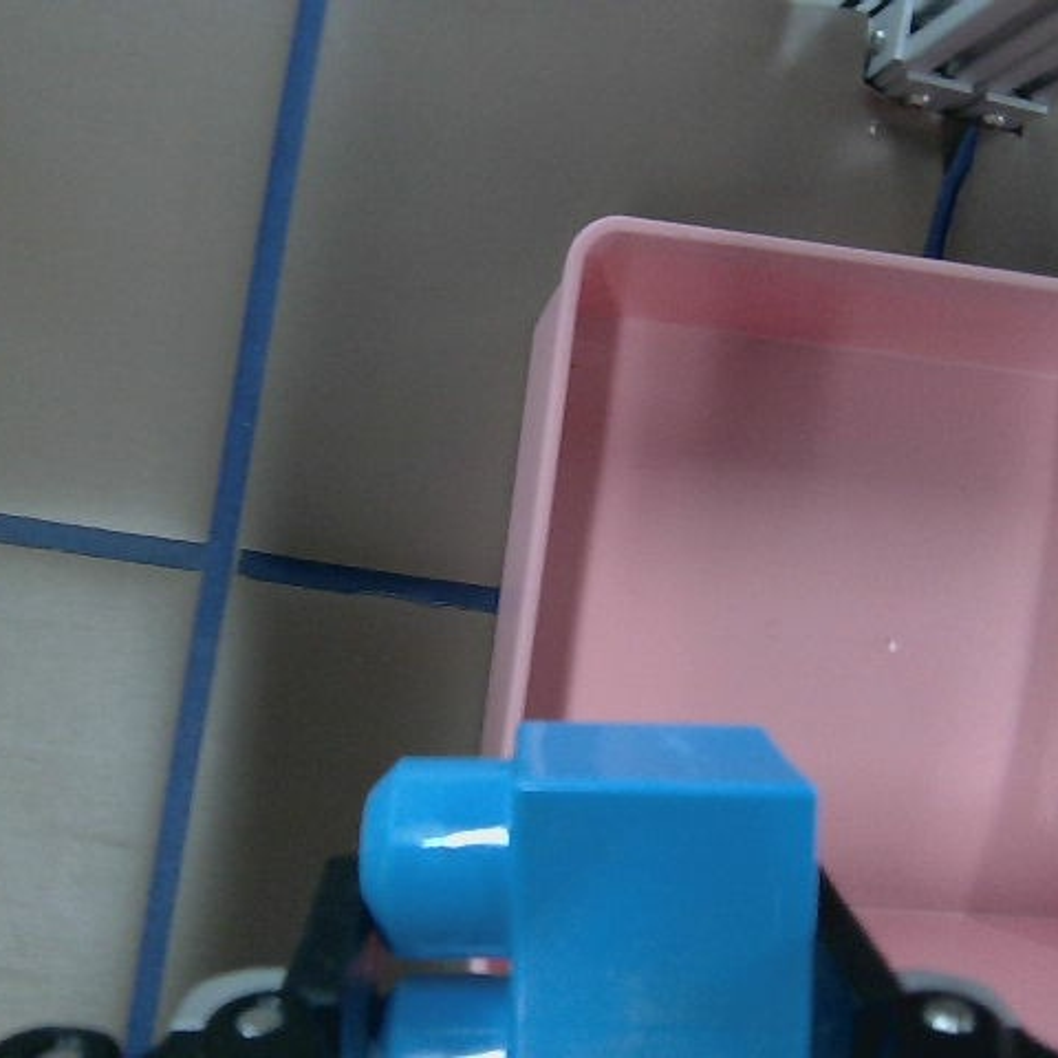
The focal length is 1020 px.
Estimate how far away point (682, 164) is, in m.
0.378
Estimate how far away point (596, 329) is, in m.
0.376
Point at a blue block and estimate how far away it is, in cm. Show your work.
Location: (629, 860)
Endpoints: (364, 890), (816, 890)
Span in the image = 816 - 364 = 452 px
Real span ~ 5.8 cm
Distance = focal length * real span / span in the image = 1020 * 5.8 / 452 = 13.1 cm
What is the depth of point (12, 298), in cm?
35.2
